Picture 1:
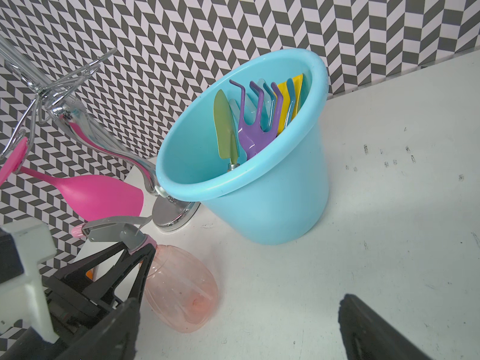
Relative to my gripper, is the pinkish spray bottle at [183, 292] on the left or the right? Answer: Confirmed: left.
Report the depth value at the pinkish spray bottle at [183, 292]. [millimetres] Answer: The pinkish spray bottle at [183, 292] sits about 265 millimetres away.
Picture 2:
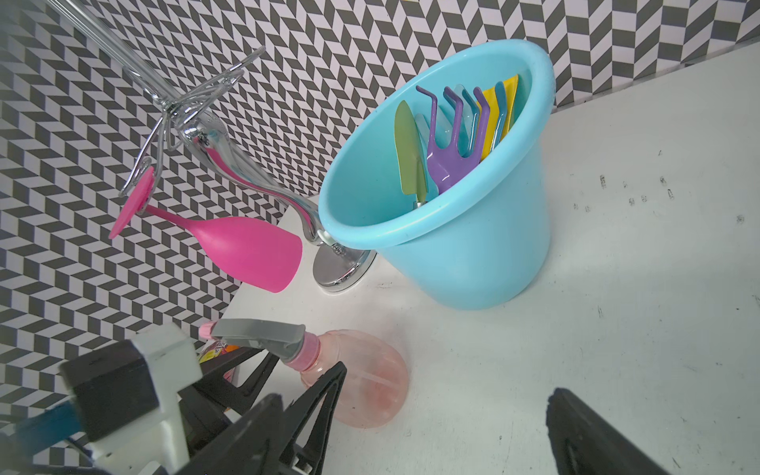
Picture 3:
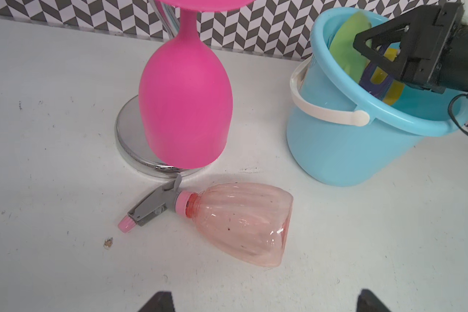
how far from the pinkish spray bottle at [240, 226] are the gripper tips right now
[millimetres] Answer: About 177 millimetres straight-line.
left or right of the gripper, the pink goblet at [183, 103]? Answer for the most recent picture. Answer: Left!
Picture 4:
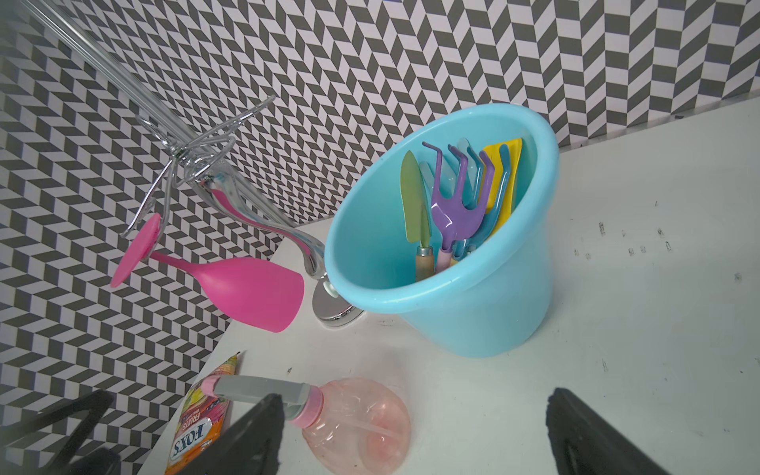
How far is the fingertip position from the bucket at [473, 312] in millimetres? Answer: Looks like 123 millimetres.
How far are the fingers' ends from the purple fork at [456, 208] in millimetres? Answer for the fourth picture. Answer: It's 208 millimetres.
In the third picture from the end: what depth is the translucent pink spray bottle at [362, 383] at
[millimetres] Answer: Its depth is about 273 millimetres.
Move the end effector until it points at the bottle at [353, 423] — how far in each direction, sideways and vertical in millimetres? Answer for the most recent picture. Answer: That's 49 millimetres to the left and 168 millimetres down.
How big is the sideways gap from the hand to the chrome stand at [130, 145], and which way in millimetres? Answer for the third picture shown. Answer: For the chrome stand at [130, 145]: 158 millimetres to the left.
